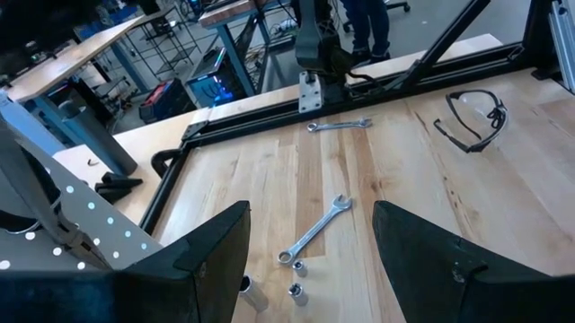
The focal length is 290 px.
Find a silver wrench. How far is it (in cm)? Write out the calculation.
Position in the image: (340, 205)
Edge pixels: (280, 262), (344, 201)
Size in the image = √((344 − 280)² + (262 − 201)²) = 88 px
True size ≈ 12.8 cm
Depth = focal length × true size ÷ size in the image = 290 × 12.8 ÷ 88 = 42.2 cm
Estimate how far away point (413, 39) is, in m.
2.334
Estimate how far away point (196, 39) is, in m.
3.692
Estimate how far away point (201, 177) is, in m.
0.606
